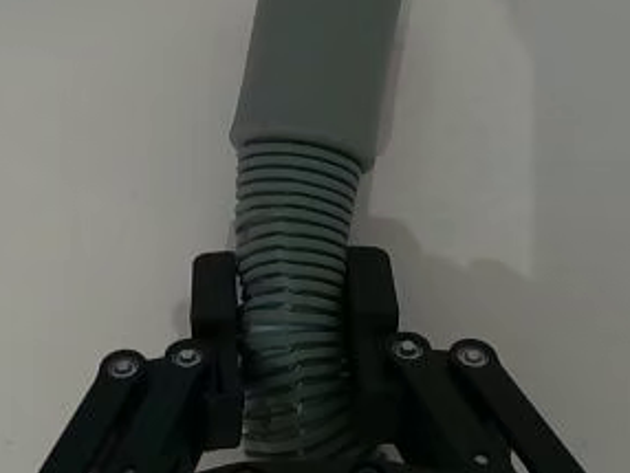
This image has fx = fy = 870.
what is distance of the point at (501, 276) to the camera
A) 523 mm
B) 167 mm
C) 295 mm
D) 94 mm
B
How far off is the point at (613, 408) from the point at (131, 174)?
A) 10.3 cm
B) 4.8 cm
A
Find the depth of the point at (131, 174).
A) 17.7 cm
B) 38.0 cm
A
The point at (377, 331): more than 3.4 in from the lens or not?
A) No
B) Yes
B
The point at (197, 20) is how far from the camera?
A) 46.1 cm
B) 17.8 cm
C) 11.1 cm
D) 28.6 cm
B
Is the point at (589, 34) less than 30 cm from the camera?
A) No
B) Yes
B
